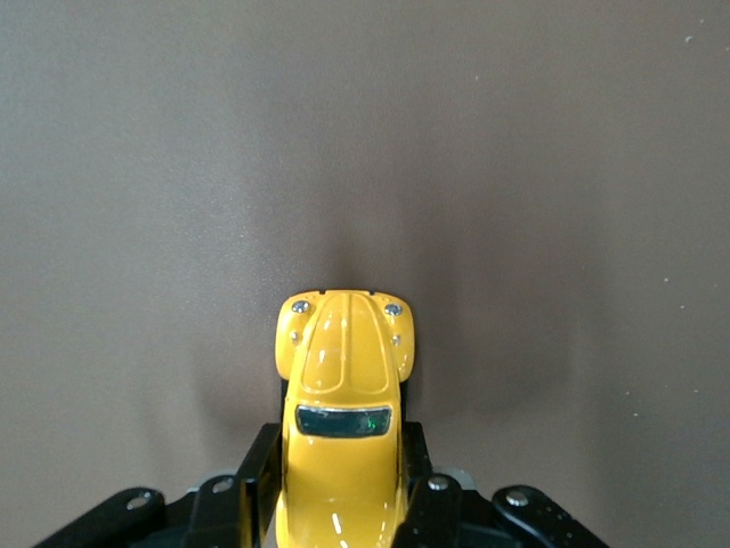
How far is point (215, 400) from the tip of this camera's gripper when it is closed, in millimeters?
50

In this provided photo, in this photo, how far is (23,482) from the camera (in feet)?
0.532

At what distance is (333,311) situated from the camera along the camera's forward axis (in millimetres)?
143

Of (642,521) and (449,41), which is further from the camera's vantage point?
(642,521)

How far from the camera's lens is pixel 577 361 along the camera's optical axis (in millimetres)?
173

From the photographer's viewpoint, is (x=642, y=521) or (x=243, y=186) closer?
(x=243, y=186)

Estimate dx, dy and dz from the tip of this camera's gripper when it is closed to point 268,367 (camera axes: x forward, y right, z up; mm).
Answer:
(1, -27, 29)

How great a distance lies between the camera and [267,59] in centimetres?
15.6

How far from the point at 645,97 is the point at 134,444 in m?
0.233

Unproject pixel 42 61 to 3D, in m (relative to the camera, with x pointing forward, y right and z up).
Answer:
(0.151, -0.112, 0.075)

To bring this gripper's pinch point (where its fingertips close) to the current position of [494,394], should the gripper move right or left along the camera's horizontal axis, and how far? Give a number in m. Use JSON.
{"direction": "right", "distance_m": 0.059}

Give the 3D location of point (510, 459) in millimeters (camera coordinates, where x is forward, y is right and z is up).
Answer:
(174, 56, -72)

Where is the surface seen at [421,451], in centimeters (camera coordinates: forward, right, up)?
(13.7, 1.6, -5.4)

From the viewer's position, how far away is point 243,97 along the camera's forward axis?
0.156 m

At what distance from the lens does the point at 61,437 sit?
0.530ft

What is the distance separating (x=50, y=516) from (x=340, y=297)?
138 millimetres

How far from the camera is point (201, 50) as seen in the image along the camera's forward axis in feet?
0.505

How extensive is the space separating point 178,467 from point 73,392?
0.047 meters

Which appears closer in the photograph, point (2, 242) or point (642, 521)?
point (2, 242)

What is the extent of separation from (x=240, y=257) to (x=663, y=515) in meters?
0.200

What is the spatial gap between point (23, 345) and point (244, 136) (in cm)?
11.0

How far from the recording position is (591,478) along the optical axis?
0.178 meters

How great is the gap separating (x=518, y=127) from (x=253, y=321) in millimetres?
122

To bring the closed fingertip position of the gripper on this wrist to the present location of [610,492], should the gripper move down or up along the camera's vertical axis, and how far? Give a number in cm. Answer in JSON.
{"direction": "down", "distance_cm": 2.5}

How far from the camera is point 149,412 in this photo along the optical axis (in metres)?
0.163
